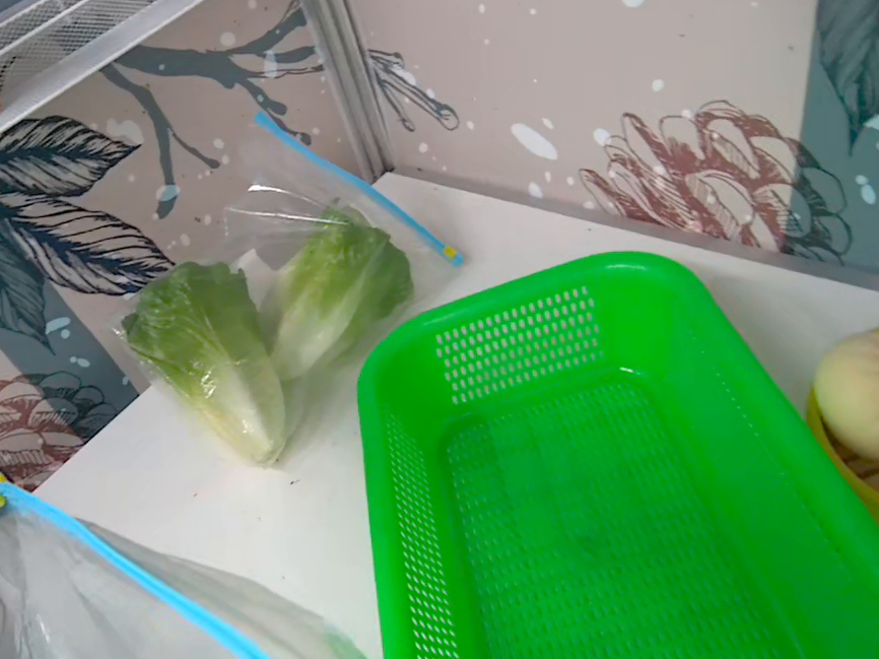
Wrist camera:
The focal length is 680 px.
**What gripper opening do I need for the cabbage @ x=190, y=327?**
9.7 cm

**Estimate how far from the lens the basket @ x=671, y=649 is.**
43.4 cm

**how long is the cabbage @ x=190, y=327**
16.1 cm

